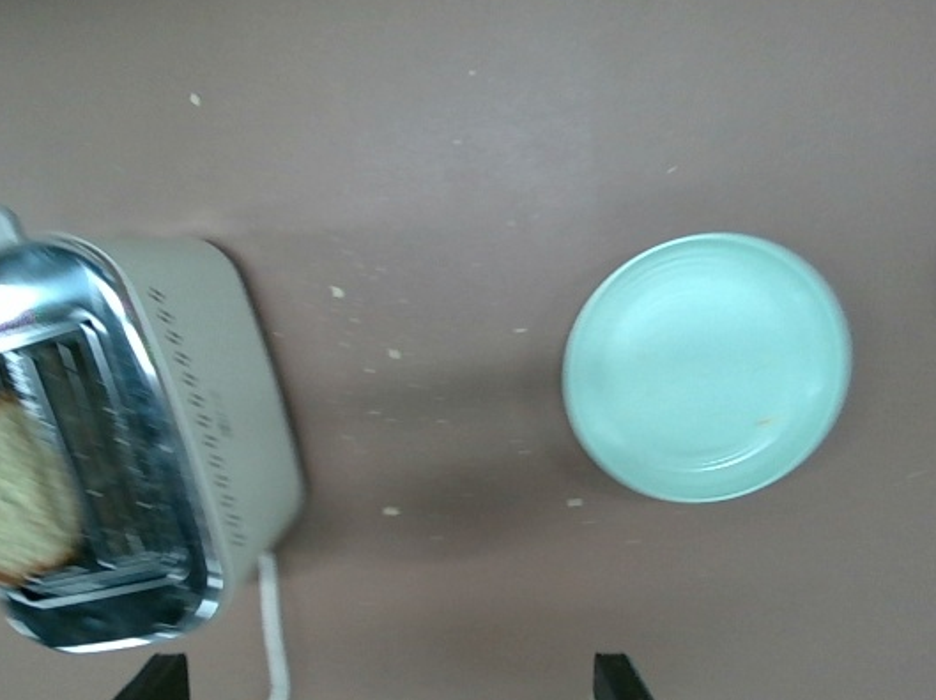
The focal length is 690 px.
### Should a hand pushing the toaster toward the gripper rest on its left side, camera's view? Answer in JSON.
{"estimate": "yes"}

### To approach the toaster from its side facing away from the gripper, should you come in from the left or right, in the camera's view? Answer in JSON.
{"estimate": "left"}

